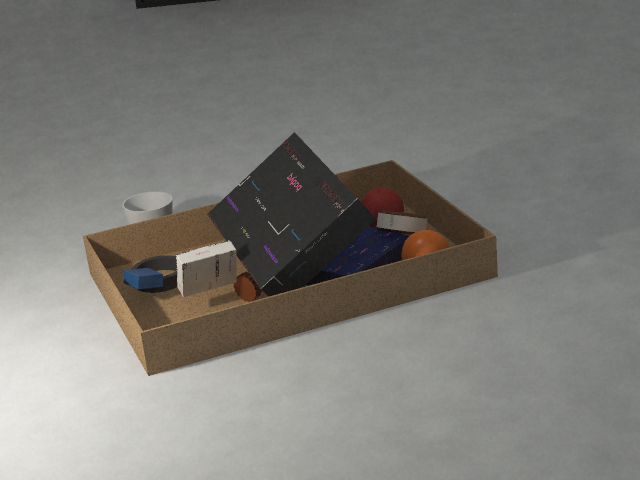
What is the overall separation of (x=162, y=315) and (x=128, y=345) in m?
0.097

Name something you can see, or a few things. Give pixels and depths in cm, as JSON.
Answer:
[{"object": "block", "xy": [143, 278], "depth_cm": 210.5}]

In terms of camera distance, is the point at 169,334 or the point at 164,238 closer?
the point at 169,334

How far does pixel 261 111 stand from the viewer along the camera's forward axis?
117.03 inches

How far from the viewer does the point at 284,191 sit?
2123mm

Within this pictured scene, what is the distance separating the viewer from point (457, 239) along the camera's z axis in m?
2.221

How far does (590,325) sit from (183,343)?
618 mm

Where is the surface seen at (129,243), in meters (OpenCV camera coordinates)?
(-0.339, 0.006, 2.278)

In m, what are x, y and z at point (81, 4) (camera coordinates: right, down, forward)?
(-0.757, -0.748, 4.063)

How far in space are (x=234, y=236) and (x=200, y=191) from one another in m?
0.461

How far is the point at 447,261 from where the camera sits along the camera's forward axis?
6.776ft

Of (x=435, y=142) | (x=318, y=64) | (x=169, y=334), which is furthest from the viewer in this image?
(x=318, y=64)

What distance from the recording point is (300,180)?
6.937ft

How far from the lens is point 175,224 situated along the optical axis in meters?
2.298

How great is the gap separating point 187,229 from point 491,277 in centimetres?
56.5

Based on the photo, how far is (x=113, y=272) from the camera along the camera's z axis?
2265mm

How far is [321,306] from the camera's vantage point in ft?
6.581

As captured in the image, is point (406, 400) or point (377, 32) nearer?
point (406, 400)
